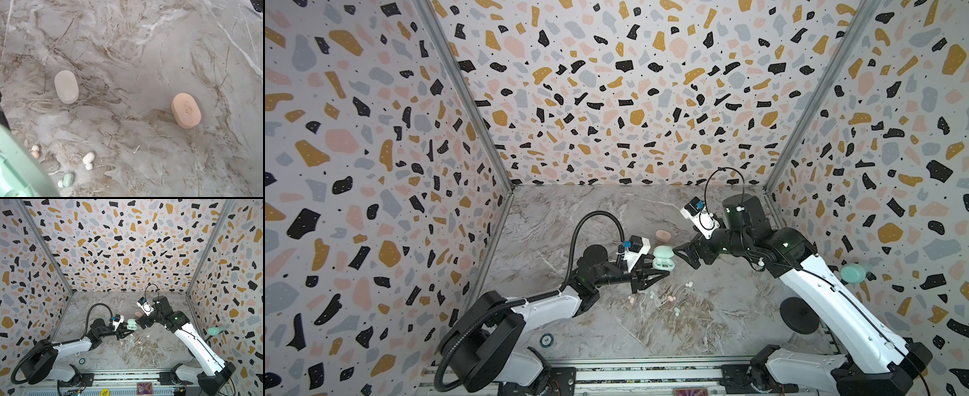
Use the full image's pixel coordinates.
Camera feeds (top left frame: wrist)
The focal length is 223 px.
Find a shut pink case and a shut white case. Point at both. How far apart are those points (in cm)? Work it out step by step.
Shut pink case: at (186, 110), depth ≈ 38.8 cm
Shut white case: at (66, 86), depth ≈ 41.1 cm
Gap across the image ≈ 21.5 cm
Depth gap = 41.1 - 38.8 = 2.3 cm
Total distance = √(gap across the image² + depth gap²) = √(21.5² + 2.3²) = 21.6 cm
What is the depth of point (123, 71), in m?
0.449
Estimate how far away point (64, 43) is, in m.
0.476
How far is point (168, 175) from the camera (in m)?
0.374
